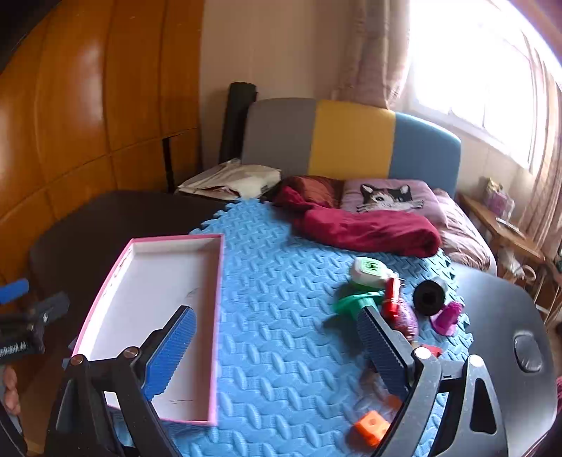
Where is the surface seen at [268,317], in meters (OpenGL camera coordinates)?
(-0.011, -0.094, -0.269)

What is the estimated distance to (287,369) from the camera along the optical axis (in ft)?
0.69

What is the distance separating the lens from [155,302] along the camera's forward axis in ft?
0.88

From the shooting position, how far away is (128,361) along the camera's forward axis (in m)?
0.06

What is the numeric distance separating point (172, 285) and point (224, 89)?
140.0 cm

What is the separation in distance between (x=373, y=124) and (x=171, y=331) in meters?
1.05

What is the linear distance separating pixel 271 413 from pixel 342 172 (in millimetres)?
954

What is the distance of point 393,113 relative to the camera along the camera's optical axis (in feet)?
2.50

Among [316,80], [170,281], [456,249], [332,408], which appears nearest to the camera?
[332,408]

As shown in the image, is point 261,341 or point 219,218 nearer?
point 261,341

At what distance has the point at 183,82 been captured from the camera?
1.01m

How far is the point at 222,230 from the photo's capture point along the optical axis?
43.7 cm

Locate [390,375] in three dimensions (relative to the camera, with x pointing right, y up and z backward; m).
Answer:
(0.046, -0.053, -0.067)

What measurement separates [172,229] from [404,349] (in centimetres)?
49.3

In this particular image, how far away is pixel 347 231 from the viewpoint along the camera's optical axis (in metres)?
0.41

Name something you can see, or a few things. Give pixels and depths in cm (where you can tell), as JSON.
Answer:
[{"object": "blue foam mat", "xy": [281, 281], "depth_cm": 32.6}, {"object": "black cylinder", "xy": [429, 297], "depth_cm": 26.0}, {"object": "black chair", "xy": [509, 334]}, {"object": "red blanket", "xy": [369, 229], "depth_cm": 40.6}, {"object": "cat-print pillow", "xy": [386, 197], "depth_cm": 70.7}, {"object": "empty pink-rimmed white tray", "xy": [219, 316]}]

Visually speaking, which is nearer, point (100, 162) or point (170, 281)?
point (170, 281)

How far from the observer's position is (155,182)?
1110mm
